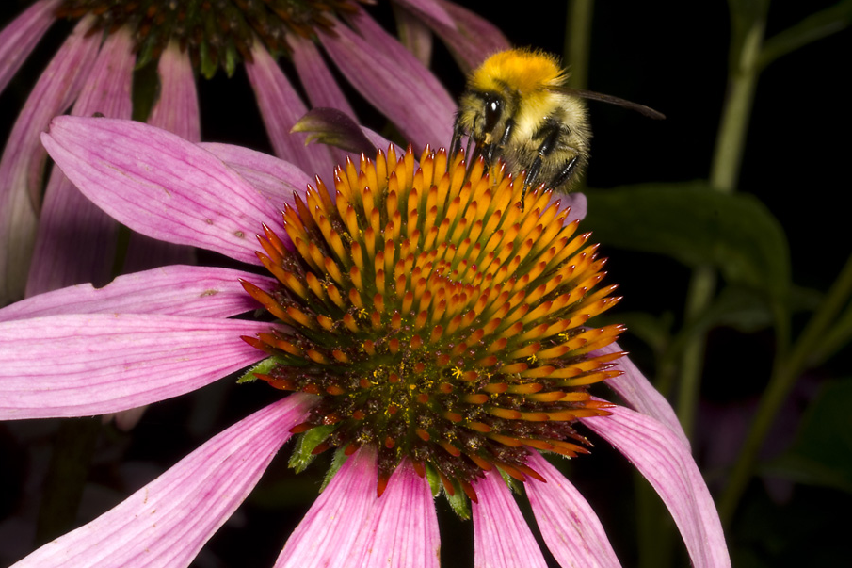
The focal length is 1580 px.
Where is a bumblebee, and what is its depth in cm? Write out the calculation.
Location: (529, 118)
Endpoints: (465, 91), (661, 118)
Size in the image = √((661 − 465)² + (118 − 91)²) = 198 px
Actual size ≈ 1.6 cm
Distance from the camera = focal length × actual size ÷ size in the image = 1580 × 1.6 ÷ 198 = 12.8 cm
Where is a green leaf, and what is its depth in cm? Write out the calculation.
Location: (696, 230)
Endpoints: (588, 200), (788, 256)
Size in the image = √((788 − 588)² + (256 − 200)²) = 208 px
Actual size ≈ 1.9 cm
Distance from the camera = focal length × actual size ÷ size in the image = 1580 × 1.9 ÷ 208 = 14.4 cm
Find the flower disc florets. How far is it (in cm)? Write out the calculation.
Location: (437, 317)
Endpoints: (265, 230), (606, 405)
Size in the image = √((606 − 265)² + (405 − 230)²) = 383 px
Actual size ≈ 2.7 cm
Distance from the camera = focal length × actual size ÷ size in the image = 1580 × 2.7 ÷ 383 = 11.1 cm
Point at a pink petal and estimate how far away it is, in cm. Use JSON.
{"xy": [144, 297], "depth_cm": 11.3}
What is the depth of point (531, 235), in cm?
11.7
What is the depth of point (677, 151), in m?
0.189
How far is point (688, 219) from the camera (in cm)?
14.5
